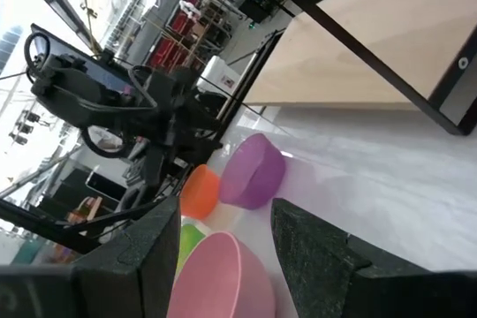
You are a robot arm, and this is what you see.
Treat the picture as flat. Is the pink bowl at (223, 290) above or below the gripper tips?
below
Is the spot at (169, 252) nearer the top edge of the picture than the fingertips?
no
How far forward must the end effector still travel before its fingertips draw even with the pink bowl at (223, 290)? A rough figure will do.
7 inches
